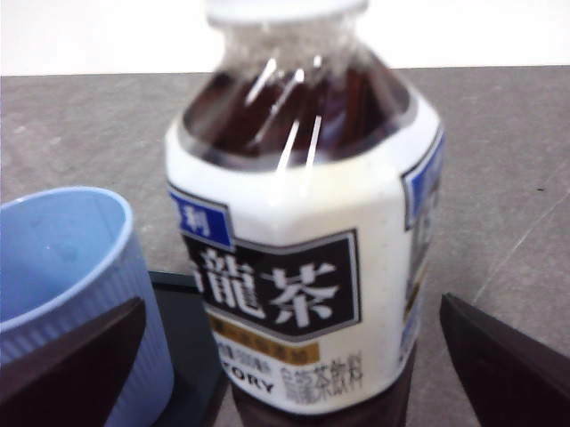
Relative to the hand, does the blue cup fall on the left or right? Left.
From the fingertips, how far forward (along the gripper axis) is the blue cup? Roughly 7.4 cm.
How far is the bottle from where the fingertips are? Roughly 5.9 cm.
